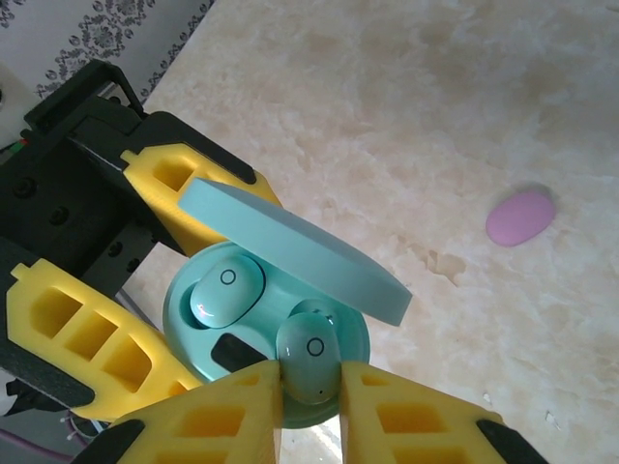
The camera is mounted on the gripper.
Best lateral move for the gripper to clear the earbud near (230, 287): right.
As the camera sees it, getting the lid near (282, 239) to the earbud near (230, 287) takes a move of 1.5 centimeters left, 1.3 centimeters down and 2.1 centimeters forward.
